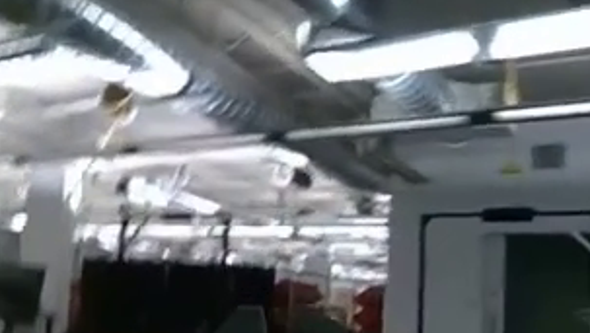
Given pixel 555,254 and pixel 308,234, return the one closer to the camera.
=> Measured from the camera, the closer of pixel 555,254 and pixel 308,234 is pixel 555,254.
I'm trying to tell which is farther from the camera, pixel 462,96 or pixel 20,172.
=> Given pixel 462,96 and pixel 20,172, the farther one from the lens is pixel 20,172.
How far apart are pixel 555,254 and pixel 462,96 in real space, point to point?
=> The segment joining pixel 555,254 and pixel 462,96 has a length of 1.27 meters.
